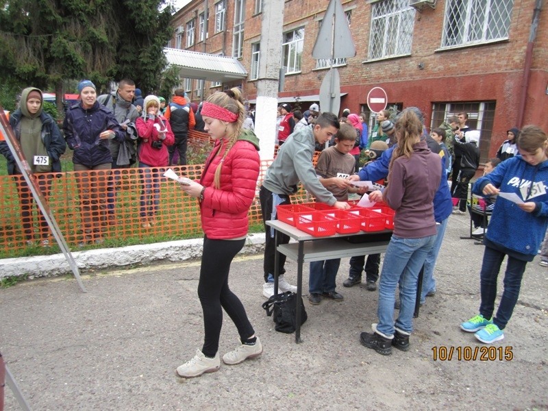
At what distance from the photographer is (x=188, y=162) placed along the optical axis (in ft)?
32.0

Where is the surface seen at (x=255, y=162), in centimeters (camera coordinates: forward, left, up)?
(273, 12, 28)

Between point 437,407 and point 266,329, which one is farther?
point 266,329

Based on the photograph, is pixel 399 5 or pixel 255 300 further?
pixel 399 5

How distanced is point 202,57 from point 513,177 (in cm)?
2296

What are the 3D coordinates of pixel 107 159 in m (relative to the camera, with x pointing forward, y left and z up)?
(5.54, 2.16, 0.60)

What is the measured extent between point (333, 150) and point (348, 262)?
1.87 metres

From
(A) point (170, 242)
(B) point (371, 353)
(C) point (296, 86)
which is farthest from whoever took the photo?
(C) point (296, 86)

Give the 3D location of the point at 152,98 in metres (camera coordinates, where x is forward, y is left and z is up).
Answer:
(6.16, 1.75, 1.53)

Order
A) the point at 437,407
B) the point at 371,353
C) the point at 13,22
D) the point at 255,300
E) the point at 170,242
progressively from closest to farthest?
the point at 437,407, the point at 371,353, the point at 255,300, the point at 170,242, the point at 13,22

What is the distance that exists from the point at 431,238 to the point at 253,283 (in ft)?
6.95

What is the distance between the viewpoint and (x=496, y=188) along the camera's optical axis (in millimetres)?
3646

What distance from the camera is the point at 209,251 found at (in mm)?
2793

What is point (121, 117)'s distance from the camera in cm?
618

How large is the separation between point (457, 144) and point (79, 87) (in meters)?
7.37

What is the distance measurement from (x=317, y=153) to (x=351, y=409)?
6.62m

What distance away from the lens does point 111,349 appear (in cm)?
334

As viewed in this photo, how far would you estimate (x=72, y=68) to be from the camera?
11312mm

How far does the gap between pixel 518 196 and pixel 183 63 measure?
855 inches

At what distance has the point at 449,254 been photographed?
241 inches

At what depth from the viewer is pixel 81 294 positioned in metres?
4.29

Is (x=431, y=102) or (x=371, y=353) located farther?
(x=431, y=102)

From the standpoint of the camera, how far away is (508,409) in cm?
285
